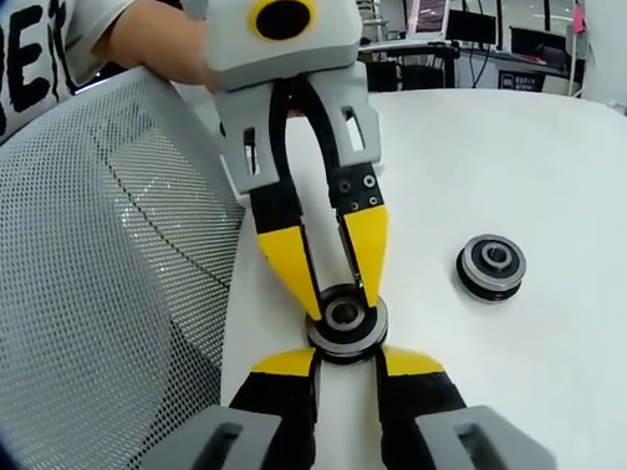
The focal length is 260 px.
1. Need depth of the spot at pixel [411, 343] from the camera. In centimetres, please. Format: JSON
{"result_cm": 12.3}
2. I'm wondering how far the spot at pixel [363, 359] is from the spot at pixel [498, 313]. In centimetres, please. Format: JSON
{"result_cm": 8.1}
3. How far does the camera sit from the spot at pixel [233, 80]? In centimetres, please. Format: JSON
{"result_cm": 10.0}
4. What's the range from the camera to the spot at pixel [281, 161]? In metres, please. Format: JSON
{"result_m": 0.127}
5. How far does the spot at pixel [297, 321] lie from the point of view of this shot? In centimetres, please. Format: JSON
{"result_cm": 15.0}
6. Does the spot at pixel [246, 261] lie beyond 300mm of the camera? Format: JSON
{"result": false}
